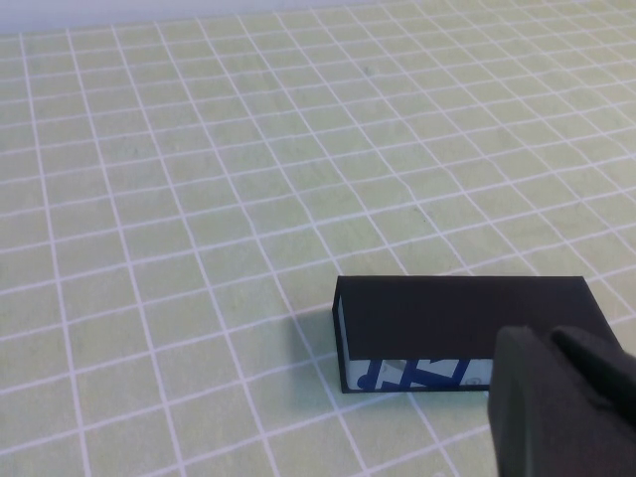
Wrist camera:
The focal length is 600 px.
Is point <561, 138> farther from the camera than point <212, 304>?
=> Yes.
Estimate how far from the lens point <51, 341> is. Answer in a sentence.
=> Point <51, 341> has a depth from the camera of 392 millimeters.
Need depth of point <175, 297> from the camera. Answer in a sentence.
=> Measured from the camera, point <175, 297> is 426 millimeters away.
